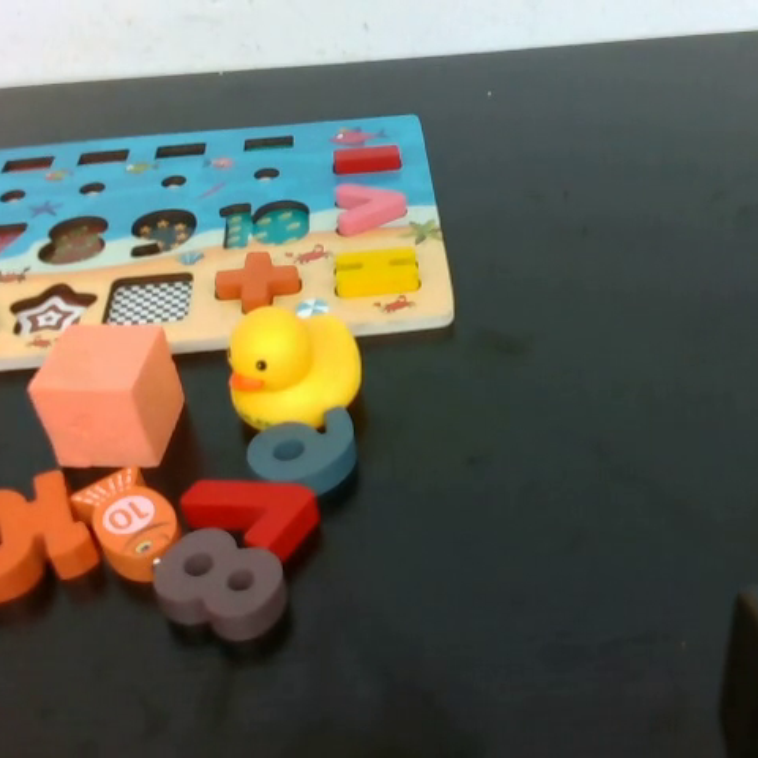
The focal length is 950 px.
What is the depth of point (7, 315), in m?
0.37
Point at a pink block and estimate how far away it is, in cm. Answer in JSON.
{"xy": [108, 390], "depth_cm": 28.2}
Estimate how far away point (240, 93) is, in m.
0.51
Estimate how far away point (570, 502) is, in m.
0.28
